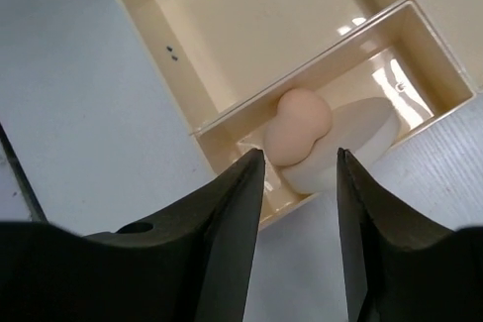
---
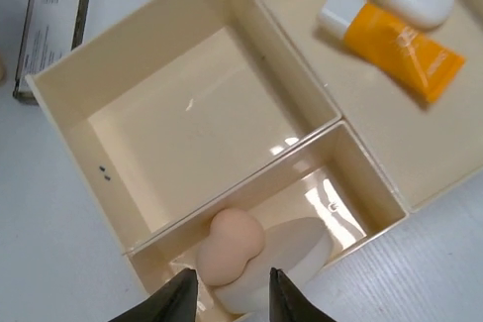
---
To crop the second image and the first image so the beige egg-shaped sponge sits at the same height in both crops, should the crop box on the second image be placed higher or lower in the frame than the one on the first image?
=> Lower.
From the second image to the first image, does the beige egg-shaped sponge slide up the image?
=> Yes.
